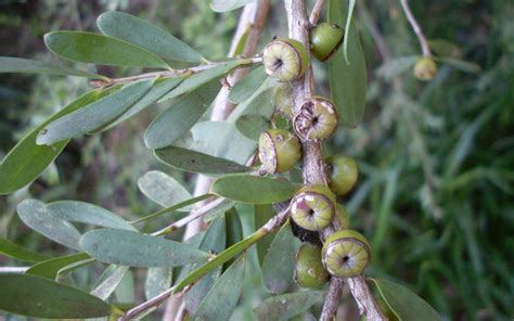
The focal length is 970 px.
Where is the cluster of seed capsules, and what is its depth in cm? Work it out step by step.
Pixel: (287, 153)
Endpoints: (292, 40), (326, 281)
Apparent size = sqrt((326 - 292)**2 + (281 - 40)**2) = 243 px
Physical size ~ 4.2 cm
Depth = focal length * physical size / apparent size = 970 * 4.2 / 243 = 16.8 cm
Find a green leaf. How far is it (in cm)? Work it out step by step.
Pixel: (138, 249)
Endpoints: (80, 242), (207, 257)
Apparent size = sqrt((207 - 80)**2 + (257 - 242)**2) = 128 px
Physical size ~ 2.3 cm
Depth = focal length * physical size / apparent size = 970 * 2.3 / 128 = 17.4 cm
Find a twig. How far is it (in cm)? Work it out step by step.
Pixel: (168, 74)
Endpoints: (90, 82), (259, 59)
Apparent size = sqrt((259 - 90)**2 + (82 - 59)**2) = 171 px
Physical size ~ 3.2 cm
Depth = focal length * physical size / apparent size = 970 * 3.2 / 171 = 18.2 cm
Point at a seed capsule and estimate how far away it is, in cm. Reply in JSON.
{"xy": [346, 254], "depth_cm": 15.9}
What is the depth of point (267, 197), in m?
0.168
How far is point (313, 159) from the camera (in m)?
0.172
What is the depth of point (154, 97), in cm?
18.0
